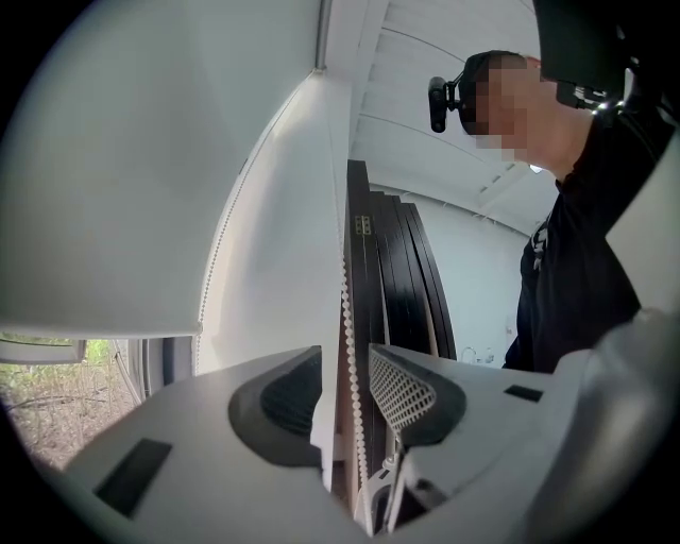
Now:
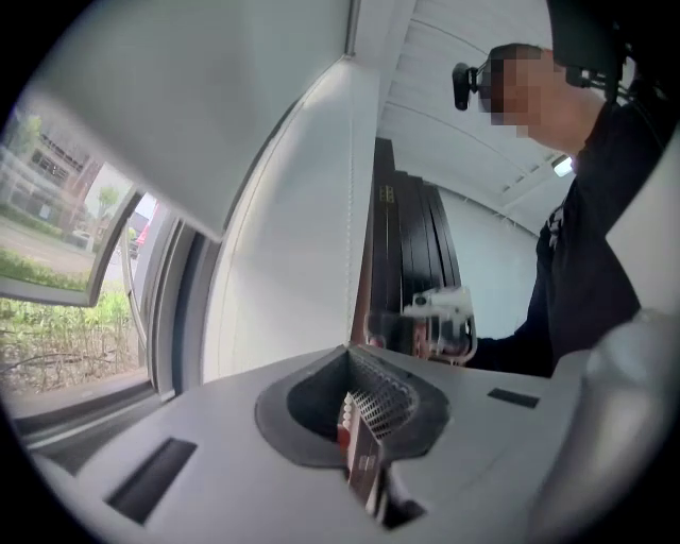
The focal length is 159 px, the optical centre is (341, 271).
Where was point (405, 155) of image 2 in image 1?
[381, 168]
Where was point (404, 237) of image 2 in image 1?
[384, 262]
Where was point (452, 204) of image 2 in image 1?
[430, 211]
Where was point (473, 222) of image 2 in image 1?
[452, 226]
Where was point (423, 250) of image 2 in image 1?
[404, 270]
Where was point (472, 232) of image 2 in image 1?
[452, 235]
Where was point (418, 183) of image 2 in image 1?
[395, 202]
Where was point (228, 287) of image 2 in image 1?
[209, 344]
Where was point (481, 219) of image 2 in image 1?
[460, 222]
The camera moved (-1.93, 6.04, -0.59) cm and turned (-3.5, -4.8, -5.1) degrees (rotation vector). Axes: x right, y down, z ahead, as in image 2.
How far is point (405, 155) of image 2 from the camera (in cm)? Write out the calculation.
Same point in image 1: (381, 168)
Lens distortion: too large to triangulate
Estimated depth ≈ 140.6 cm
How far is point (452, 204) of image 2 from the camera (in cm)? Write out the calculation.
Same point in image 1: (430, 211)
Lens distortion: too large to triangulate
Estimated depth ≈ 162.0 cm
